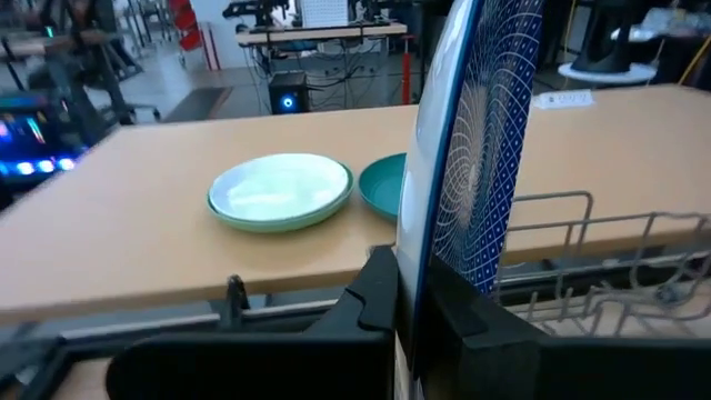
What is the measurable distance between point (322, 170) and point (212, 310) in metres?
0.293

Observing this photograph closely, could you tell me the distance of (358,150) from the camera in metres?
0.790

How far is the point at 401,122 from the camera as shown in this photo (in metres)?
0.944

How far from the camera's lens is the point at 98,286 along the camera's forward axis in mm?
454

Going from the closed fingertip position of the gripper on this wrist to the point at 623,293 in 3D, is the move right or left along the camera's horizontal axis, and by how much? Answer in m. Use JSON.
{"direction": "right", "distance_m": 0.287}

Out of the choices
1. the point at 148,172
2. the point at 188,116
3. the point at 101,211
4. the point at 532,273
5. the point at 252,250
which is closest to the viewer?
the point at 532,273

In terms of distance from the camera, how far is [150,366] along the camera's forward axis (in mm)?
34

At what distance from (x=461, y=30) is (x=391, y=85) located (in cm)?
320.8

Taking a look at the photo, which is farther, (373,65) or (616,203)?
(373,65)

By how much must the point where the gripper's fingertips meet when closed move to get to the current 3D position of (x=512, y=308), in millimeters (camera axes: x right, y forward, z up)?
(155, 275, -94)

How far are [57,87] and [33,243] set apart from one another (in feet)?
7.270

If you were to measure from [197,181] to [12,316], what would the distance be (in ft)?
1.100

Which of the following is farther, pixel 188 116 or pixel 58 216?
pixel 188 116

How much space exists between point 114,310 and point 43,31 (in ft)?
8.784

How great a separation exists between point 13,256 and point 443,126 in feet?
2.241

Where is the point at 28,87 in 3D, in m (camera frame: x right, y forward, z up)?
(-2.041, 2.198, 0.716)

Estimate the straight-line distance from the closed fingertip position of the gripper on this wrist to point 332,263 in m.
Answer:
0.376

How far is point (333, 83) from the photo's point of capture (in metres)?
3.008

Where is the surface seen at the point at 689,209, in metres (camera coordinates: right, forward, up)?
(0.529, 0.569, -0.010)

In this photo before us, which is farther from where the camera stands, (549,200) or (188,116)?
(188,116)

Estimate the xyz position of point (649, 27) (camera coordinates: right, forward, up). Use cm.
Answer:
(155.1, 189.9, 94.0)

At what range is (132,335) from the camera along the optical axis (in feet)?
1.222

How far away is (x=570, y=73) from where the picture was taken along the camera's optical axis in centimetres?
170.6

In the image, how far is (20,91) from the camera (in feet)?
6.898

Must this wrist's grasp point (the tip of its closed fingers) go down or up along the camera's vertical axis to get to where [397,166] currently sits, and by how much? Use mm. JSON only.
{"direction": "up", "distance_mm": 88}

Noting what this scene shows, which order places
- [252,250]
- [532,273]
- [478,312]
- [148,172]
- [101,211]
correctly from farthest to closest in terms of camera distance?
[148,172], [101,211], [252,250], [532,273], [478,312]

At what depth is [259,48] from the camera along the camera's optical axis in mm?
2680
